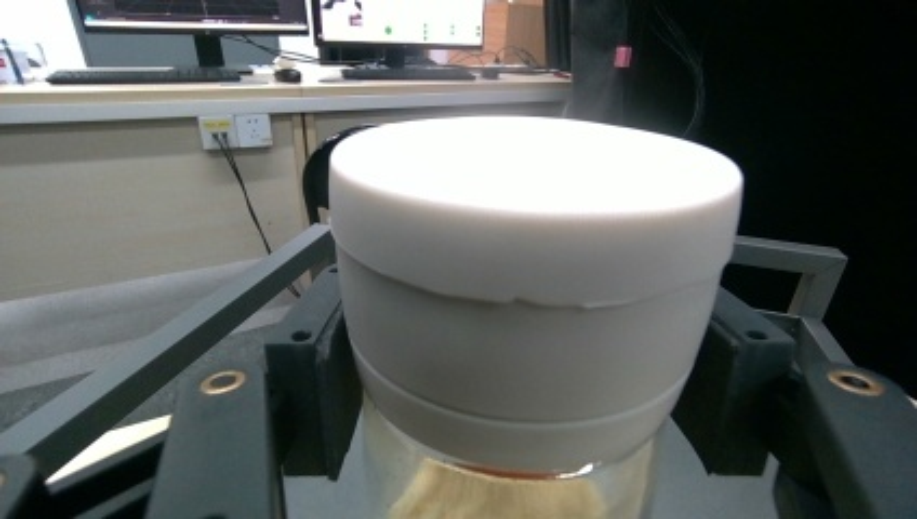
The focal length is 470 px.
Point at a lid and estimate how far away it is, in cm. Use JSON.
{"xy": [500, 210], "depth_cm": 5.2}
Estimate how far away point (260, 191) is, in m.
1.375
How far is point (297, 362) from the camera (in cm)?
7.3
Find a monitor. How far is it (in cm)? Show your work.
Pixel: (399, 27)
Opposite edges: (314, 33), (483, 33)
Size in pixels = 483 - 314 = 169 px
True size ≈ 60.2 cm
Depth = focal length * true size / size in pixels = 470 * 60.2 / 169 = 167.4 cm
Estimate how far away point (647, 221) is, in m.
0.053
